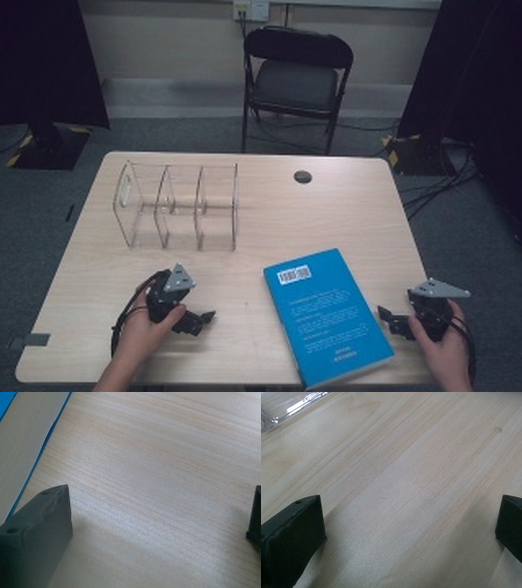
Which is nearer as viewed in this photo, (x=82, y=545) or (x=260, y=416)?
(x=82, y=545)

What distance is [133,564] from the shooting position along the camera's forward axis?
0.099 m

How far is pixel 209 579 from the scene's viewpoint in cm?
9.5

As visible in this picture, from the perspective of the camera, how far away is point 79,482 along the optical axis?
118mm

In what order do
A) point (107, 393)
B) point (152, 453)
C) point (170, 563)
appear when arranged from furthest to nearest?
point (107, 393), point (152, 453), point (170, 563)

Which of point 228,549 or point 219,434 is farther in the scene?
point 219,434

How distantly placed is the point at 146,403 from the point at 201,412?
3.5cm

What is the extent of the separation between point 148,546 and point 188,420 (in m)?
0.080

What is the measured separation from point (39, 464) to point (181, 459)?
7.7cm

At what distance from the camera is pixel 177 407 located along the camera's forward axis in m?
0.141

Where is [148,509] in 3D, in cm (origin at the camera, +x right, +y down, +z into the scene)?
(0.9, 1.0, 11.0)

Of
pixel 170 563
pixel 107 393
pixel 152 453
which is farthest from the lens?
pixel 107 393

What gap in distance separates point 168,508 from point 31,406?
0.107 metres

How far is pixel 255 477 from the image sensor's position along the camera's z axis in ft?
0.382

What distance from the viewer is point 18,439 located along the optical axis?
132 mm

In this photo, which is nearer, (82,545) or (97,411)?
(82,545)

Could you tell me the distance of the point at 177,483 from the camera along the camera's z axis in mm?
116

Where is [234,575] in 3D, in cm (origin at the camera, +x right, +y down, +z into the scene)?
(4.4, 3.7, 9.5)

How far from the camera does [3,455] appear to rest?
0.127 meters

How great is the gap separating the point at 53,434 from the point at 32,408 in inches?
1.06

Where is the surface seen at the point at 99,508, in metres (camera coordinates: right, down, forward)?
(-0.015, 0.009, 0.112)

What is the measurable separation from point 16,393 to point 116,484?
0.096m

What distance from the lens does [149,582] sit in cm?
9.6
